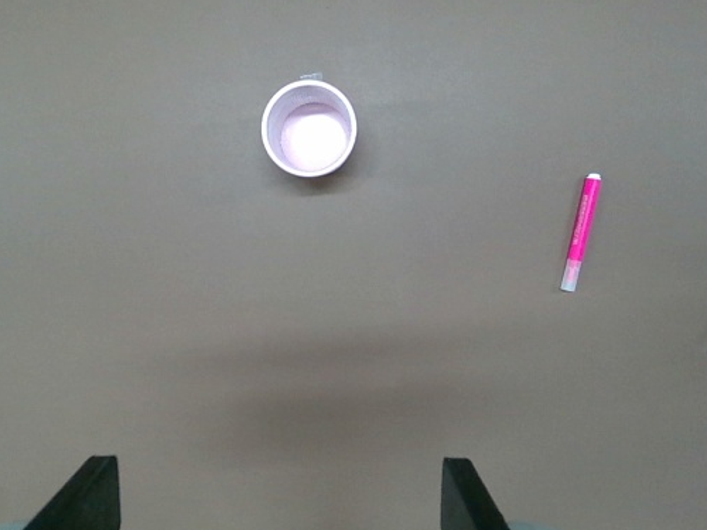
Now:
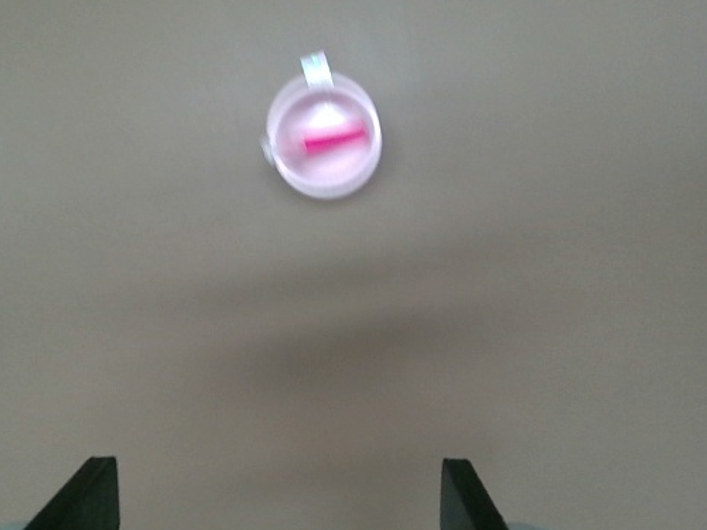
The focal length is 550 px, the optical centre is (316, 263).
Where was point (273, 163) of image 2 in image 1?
[267, 153]
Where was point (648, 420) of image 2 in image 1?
[589, 418]
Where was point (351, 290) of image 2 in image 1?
[326, 273]
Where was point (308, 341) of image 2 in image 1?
[285, 317]
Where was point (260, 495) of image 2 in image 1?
[228, 460]
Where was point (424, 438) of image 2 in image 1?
[383, 418]
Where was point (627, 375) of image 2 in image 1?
[571, 373]
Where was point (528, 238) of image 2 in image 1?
[487, 239]
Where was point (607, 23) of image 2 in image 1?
[564, 57]
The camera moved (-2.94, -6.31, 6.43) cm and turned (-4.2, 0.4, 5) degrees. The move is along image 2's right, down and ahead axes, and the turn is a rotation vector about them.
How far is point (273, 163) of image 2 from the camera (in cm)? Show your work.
In image 1: (267, 153)
Lens distortion: small
Without the rotation = (267, 153) rotated by (4.2, -0.4, -5) degrees = (251, 115)
Shift in y = 115 − 163 = -48 px
Pixels from centre = 115 − 263 = -148 px
Depth = (focal length × move down − pixels from centre × move ahead) ÷ shift = (550 × (-6.31) − (-148) × 6.43) ÷ (-48) = (-3470.5 − (-951.64)) ÷ (-48) = -2518.86 ÷ (-48) = 52.5 cm
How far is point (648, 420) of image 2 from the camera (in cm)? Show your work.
In image 1: (589, 418)
Lens distortion: small
Without the rotation = (589, 418) rotated by (4.2, -0.4, -5) degrees = (590, 351)
Shift in y = 351 − 420 = -69 px
Pixels from centre = 351 − 263 = 88 px
Depth = (focal length × move down − pixels from centre × move ahead) ÷ shift = (550 × (-6.31) − 88 × 6.43) ÷ (-69) = (-3470.5 − 565.84) ÷ (-69) = -4036.34 ÷ (-69) = 58.5 cm
